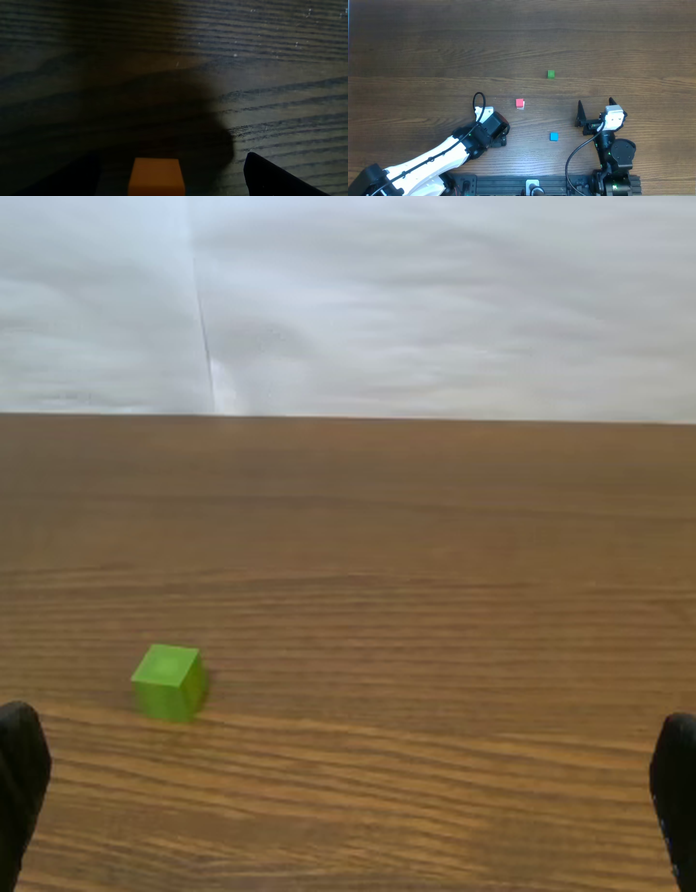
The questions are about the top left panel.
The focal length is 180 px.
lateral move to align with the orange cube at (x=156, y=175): left by 6 mm
